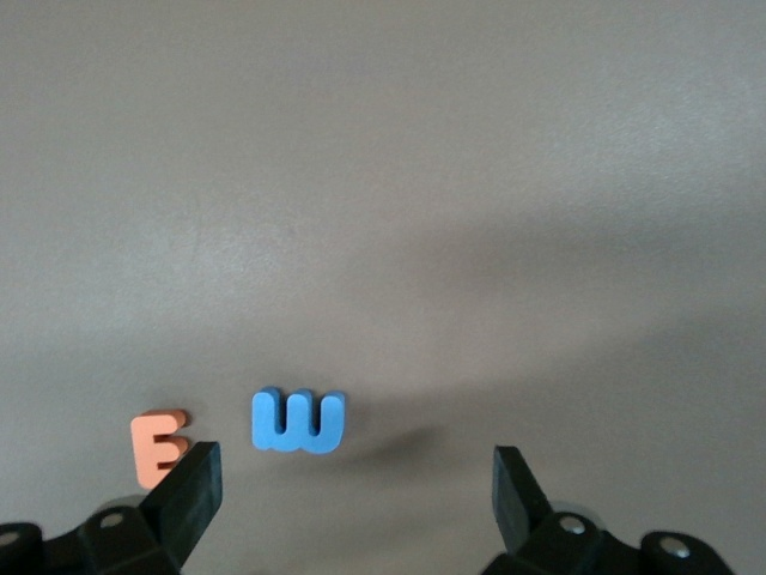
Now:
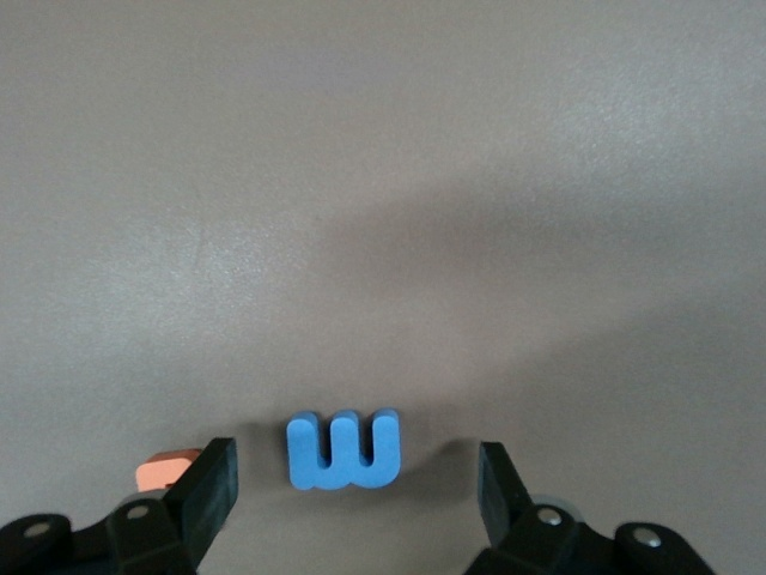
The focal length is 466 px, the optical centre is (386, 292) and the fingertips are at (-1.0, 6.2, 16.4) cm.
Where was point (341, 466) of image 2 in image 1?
[293, 434]
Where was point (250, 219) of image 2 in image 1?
[238, 227]
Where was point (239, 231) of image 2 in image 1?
[229, 236]
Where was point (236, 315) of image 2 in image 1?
[220, 304]
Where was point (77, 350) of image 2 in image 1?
[92, 321]
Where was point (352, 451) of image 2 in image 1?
[303, 422]
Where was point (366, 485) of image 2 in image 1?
[313, 451]
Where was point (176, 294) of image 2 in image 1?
[174, 282]
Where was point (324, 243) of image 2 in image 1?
[296, 252]
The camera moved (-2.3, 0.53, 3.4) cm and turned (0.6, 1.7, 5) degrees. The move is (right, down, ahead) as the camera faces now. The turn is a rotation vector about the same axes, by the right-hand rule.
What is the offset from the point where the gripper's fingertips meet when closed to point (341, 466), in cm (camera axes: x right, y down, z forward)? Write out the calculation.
Match in image 1: (293, 434)
Lens distortion: small
Corrected for the turn = (293, 434) rotated by (-0.6, -1.7, -5) degrees = (291, 448)
Shift in x = 291 - 341 = -50 px
Pixels from centre = 291 - 386 = -95 px
Depth = (focal length × move right - pixels from centre × move ahead) / shift = (466 × (-2.3) - (-95) × 3.4) / (-50) = (-1071.8 - (-323)) / (-50) = -748.8 / (-50) = 15.0 cm
Right of the camera = (x - centre x) × depth / focal length = (341 - 386) × 15.0 / 466 = -1.4 cm
Down from the camera = (y - centre y) × depth / focal length = (466 - 292) × 15.0 / 466 = 5.6 cm
From the fingertips = (right, down, depth) - fingertips = (-1.4, 5.6, 15.0) - (-1.0, 6.2, 16.4) = (-0.4, -0.6, -1.4) cm
Between the fingers? yes
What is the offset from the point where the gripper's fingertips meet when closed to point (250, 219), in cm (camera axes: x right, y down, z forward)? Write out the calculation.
Match in image 1: (238, 227)
Lens distortion: small
Corrected for the turn = (238, 227) rotated by (-0.6, -1.7, -5) degrees = (218, 245)
Shift in x = 218 - 250 = -32 px
Pixels from centre = 218 - 386 = -168 px
Depth = (focal length × move right - pixels from centre × move ahead) / shift = (466 × (-2.3) - (-168) × 3.4) / (-32) = (-1071.8 - (-571.2)) / (-32) = -500.6 / (-32) = 15.6 cm
Right of the camera = (x - centre x) × depth / focal length = (250 - 386) × 15.6 / 466 = -4.6 cm
Down from the camera = (y - centre y) × depth / focal length = (219 - 292) × 15.6 / 466 = -2.4 cm
From the fingertips = (right, down, depth) - fingertips = (-4.6, -2.4, 15.6) - (-1.0, 6.2, 16.4) = (-3.6, -8.6, -0.8) cm
Between the fingers? no
